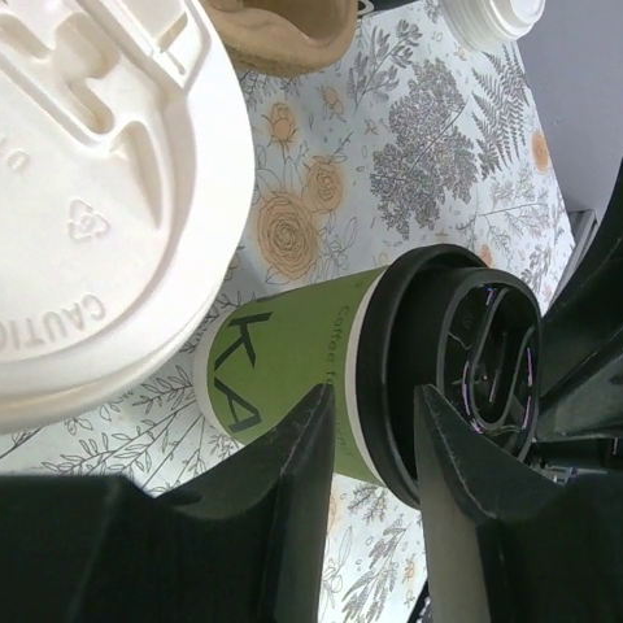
Of the green paper coffee cup at (303, 338) and the white lid at (43, 165), the manipulator's fingertips sit nearer to the green paper coffee cup.
